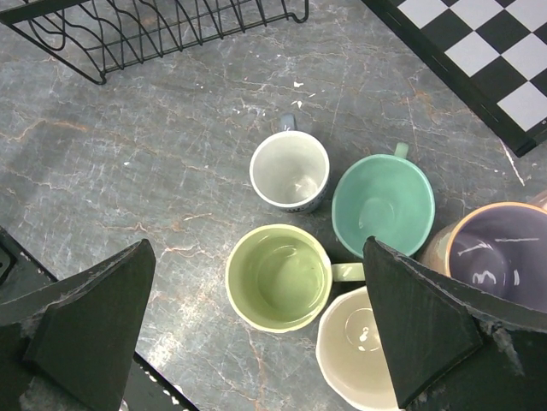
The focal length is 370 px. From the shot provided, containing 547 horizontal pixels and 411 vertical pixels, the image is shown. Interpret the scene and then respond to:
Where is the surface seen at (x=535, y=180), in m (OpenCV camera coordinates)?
(0.254, -0.024, 0.364)

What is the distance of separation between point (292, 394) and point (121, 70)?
0.440 metres

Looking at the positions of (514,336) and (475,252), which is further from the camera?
(475,252)

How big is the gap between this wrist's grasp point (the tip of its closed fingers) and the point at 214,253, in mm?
265

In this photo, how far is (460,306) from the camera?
8.2 centimetres

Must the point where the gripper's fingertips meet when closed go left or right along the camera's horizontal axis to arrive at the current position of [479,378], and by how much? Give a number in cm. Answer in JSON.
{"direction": "right", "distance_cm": 4.6}

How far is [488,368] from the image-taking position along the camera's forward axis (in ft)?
0.226

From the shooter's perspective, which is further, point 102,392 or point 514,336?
point 102,392

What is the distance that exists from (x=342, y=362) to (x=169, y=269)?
8.90 inches

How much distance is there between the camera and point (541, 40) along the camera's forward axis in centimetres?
35.3

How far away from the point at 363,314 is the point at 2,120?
1.761 feet

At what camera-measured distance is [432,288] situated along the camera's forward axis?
94mm

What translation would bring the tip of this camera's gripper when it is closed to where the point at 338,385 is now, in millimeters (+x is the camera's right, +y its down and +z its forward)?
(51, 106, 103)

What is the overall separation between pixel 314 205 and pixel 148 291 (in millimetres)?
214

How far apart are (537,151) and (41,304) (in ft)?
1.412

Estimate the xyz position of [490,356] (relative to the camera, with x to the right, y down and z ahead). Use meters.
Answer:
(0.040, 0.028, 0.069)

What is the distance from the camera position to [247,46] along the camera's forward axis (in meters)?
0.453

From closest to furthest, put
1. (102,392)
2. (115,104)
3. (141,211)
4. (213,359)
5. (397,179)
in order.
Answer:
(102,392) < (397,179) < (213,359) < (141,211) < (115,104)

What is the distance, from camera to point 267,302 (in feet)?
1.225

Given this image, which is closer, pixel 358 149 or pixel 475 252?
pixel 475 252

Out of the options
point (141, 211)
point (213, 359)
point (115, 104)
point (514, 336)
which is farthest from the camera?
point (115, 104)

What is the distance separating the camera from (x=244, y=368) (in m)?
0.374

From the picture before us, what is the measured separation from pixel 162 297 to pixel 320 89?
0.964ft

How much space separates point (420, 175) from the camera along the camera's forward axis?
32.4cm

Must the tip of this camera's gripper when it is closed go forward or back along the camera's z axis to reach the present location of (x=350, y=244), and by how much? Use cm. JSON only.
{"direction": "forward", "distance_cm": 18.1}

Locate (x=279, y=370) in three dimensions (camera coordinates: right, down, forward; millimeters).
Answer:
(5, 164, 368)

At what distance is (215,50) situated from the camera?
1.508 ft
